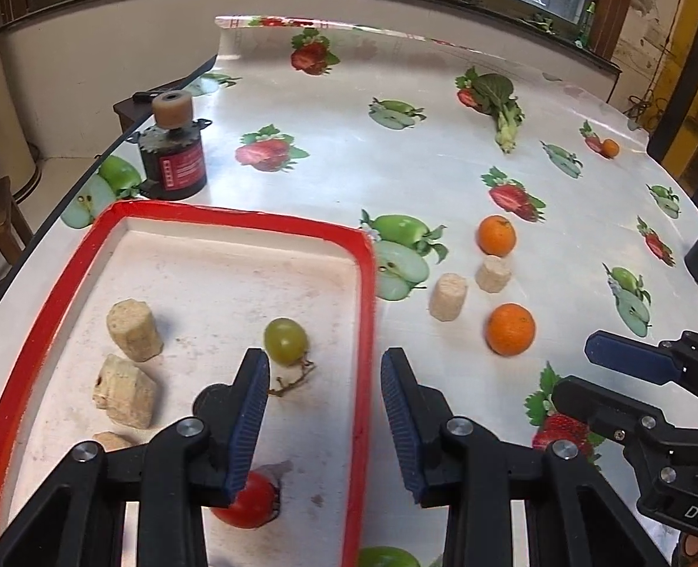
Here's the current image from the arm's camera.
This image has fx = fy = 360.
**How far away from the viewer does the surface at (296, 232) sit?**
The surface at (296, 232) sits about 25.7 centimeters away.

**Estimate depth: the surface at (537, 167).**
I'd say 42.1 centimeters.

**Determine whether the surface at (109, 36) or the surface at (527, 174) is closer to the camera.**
The surface at (527, 174) is closer to the camera.

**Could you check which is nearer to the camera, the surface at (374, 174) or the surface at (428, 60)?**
The surface at (374, 174) is closest.

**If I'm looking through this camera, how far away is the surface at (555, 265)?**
The camera is 30.8 centimeters from the surface at (555, 265).

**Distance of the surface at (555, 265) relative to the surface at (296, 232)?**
About 24.4 centimeters apart.

